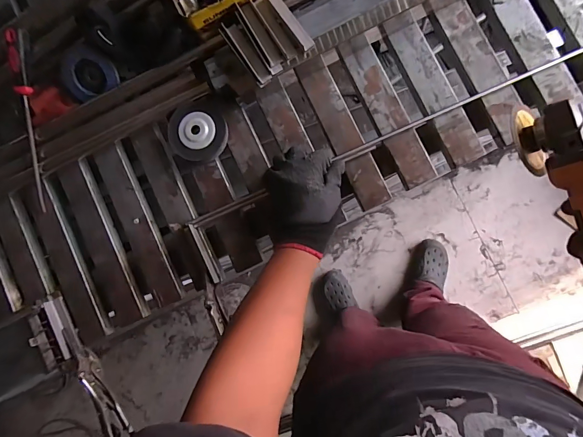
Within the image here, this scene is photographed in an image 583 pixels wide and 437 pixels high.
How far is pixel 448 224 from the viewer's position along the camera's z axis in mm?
1348

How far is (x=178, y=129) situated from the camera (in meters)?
0.556

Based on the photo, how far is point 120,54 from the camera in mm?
557

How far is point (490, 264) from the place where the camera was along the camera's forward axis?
1.332m

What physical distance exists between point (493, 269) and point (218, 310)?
1.174 m

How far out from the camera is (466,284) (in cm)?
133.2

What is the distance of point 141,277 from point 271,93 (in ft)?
1.239

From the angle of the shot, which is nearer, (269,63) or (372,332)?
(269,63)

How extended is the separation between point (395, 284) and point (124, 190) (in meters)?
1.077

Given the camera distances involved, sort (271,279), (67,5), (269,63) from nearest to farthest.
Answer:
(271,279) < (269,63) < (67,5)

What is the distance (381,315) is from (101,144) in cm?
114.4

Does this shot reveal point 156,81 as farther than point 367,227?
No

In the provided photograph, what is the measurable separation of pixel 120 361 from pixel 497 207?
1.620 metres

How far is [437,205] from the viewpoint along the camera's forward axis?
1352 millimetres

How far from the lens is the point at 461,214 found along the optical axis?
4.410 ft

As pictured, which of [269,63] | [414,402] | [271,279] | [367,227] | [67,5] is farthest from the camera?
[367,227]

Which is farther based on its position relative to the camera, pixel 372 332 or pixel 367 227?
pixel 367 227

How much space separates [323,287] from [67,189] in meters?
0.973

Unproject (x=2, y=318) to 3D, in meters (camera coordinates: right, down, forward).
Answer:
(-0.556, 0.191, 0.677)

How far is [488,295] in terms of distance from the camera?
1324 mm

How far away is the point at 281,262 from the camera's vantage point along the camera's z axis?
0.466 m

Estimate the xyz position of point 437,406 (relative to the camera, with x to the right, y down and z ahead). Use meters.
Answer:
(0.132, 0.172, 0.321)

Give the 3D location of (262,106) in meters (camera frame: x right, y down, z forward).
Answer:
(-0.046, -0.182, 0.570)
